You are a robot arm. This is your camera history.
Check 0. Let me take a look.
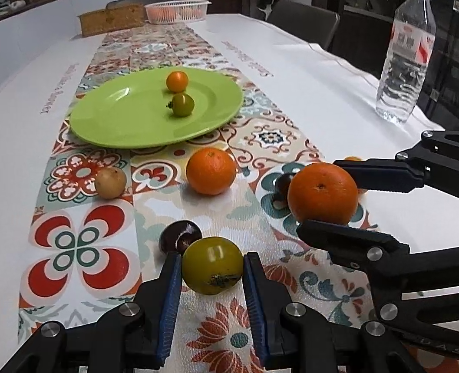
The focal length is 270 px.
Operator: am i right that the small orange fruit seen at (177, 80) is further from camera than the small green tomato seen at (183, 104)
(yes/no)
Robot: yes
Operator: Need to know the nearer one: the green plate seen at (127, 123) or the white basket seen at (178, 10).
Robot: the green plate
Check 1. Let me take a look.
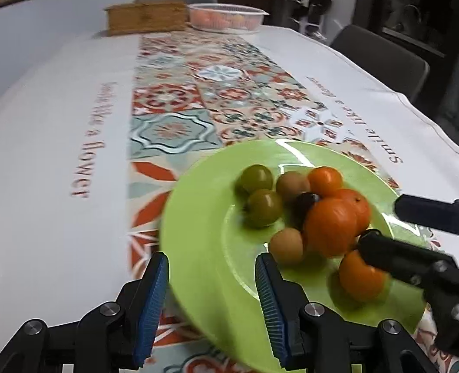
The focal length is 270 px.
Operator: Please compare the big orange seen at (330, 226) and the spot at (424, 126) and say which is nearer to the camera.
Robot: the big orange seen at (330, 226)
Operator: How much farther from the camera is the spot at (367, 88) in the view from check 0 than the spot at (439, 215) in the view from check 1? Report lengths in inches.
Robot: 12.2 in
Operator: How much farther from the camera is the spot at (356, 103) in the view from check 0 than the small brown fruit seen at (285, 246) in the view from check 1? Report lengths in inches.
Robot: 8.4 in
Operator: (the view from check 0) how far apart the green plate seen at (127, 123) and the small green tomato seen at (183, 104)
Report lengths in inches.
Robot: 2.7 in
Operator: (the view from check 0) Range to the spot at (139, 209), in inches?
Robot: 8.1 in
